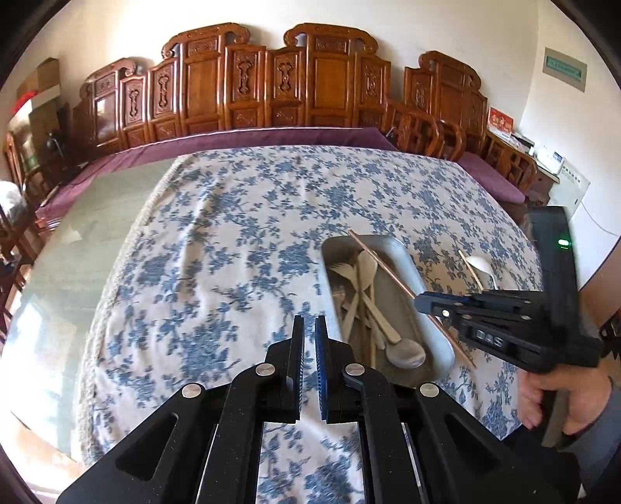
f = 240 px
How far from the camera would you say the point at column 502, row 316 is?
Roughly 5.0 in

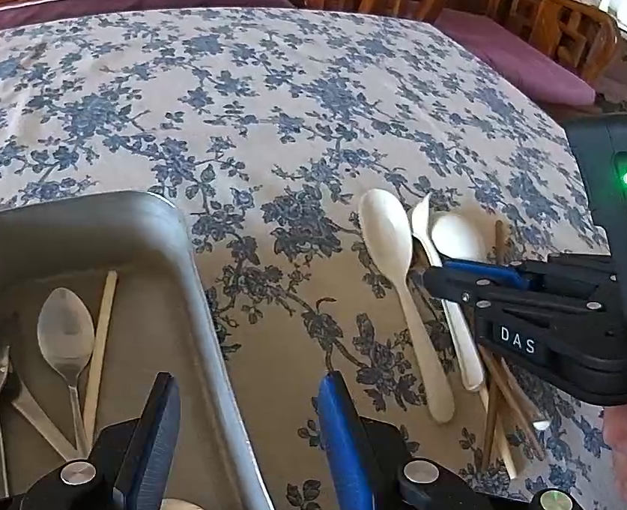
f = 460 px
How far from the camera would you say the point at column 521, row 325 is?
Roughly 6.8 in

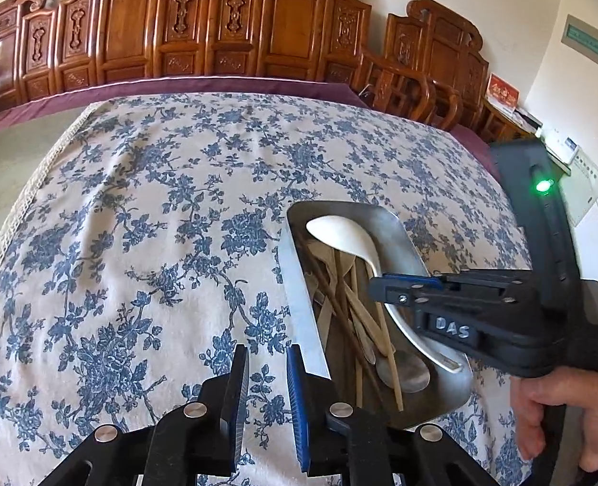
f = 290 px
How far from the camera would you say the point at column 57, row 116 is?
Roughly 17.9 in

